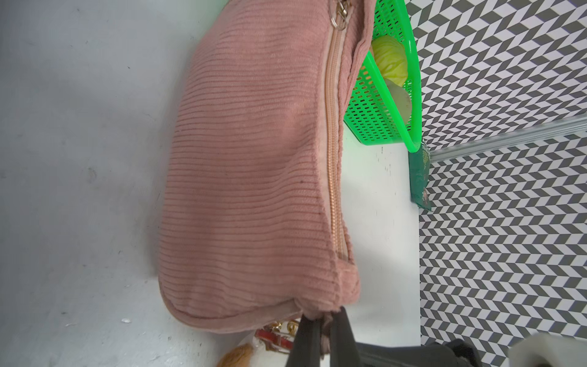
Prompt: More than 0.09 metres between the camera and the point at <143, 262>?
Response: Yes

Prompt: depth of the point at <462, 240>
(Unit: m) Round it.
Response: 0.69

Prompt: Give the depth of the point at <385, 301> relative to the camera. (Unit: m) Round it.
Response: 0.43

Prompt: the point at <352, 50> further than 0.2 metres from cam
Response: No

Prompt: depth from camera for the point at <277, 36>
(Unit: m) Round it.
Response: 0.13

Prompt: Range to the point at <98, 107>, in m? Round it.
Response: 0.13

